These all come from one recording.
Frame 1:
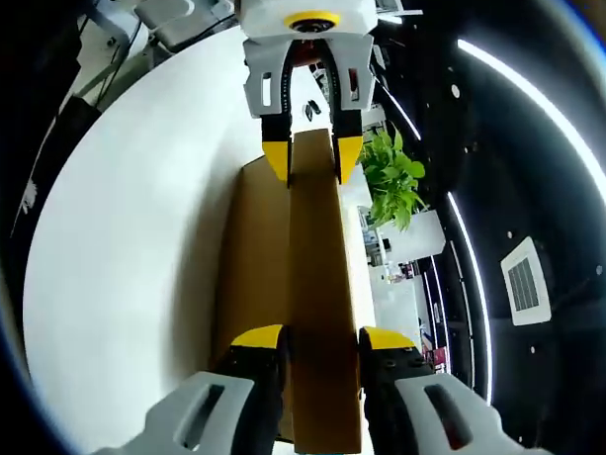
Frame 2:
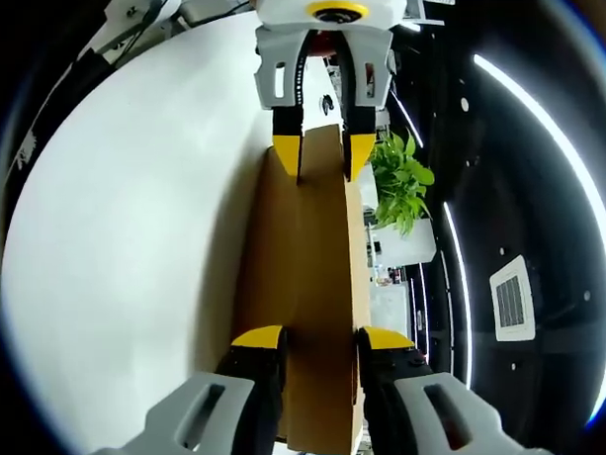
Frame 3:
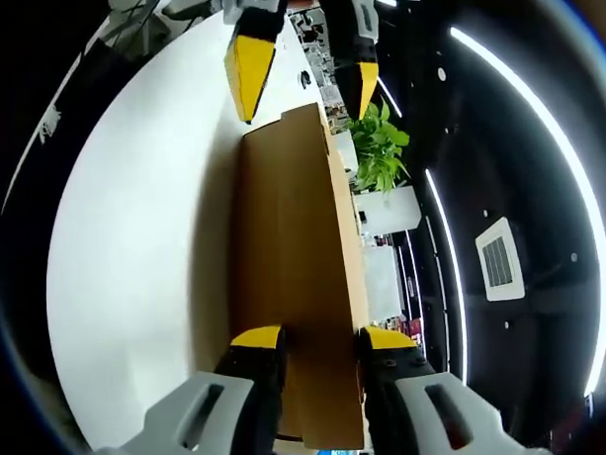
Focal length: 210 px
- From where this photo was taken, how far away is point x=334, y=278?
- About 4.4 in from the camera.
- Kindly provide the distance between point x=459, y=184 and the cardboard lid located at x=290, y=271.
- About 144.7 in, straight-line.
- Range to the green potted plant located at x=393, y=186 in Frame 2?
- 25.1 in or so.
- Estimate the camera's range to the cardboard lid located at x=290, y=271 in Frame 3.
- Somewhere near 4.9 in.
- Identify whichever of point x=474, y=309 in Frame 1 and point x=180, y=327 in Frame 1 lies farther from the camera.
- I'd go with point x=474, y=309 in Frame 1.
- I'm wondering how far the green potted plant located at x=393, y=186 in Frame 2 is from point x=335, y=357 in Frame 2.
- Approximately 25.4 in.
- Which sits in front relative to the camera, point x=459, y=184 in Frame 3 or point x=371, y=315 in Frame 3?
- point x=371, y=315 in Frame 3
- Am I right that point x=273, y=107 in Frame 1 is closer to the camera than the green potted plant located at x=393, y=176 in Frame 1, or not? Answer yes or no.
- Yes
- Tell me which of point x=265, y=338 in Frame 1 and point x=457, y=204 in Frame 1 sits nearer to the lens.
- That would be point x=265, y=338 in Frame 1.
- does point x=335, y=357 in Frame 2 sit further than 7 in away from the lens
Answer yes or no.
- No
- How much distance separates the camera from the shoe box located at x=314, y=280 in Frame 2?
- Around 4.9 in.
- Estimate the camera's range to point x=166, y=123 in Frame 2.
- Around 4.3 in.
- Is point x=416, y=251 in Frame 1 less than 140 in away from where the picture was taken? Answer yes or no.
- No
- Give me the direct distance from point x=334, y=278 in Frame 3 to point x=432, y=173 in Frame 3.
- 173.3 in or so.
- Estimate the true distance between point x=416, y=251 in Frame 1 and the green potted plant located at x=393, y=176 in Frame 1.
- It comes to 205.0 in.
